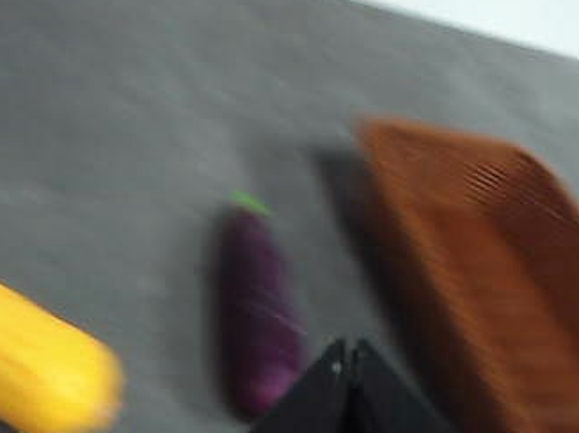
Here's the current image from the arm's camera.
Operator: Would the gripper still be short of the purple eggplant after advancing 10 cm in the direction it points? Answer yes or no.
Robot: Yes.
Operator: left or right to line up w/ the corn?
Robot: Left.
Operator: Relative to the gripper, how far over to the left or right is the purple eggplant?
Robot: 4.5 cm to the left.
